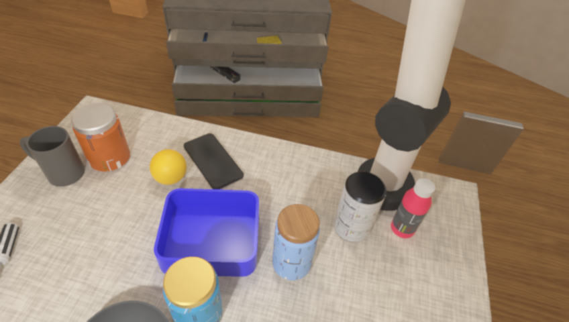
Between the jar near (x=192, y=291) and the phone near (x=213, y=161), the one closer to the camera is the jar.
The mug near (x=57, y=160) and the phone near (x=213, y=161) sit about 0.273 m from each other.
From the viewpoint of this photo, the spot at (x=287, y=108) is 2.019 m away.
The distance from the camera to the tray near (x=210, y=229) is 0.676 m.
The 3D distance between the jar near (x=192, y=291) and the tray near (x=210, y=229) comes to 0.196 m.
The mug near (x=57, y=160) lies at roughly 0.674 m from the camera.
